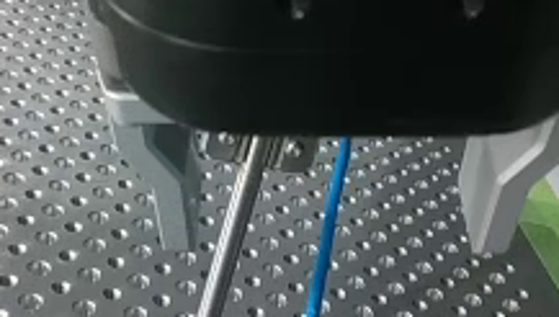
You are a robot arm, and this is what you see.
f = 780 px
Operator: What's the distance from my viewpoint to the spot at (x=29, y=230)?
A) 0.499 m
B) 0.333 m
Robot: B
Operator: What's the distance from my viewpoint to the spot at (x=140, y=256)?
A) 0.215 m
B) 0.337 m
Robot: B
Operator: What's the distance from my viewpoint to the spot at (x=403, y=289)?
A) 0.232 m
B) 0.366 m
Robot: B
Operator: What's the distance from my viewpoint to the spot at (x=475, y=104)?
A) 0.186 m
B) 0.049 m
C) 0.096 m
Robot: C
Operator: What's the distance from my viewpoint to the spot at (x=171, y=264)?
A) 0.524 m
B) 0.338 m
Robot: B
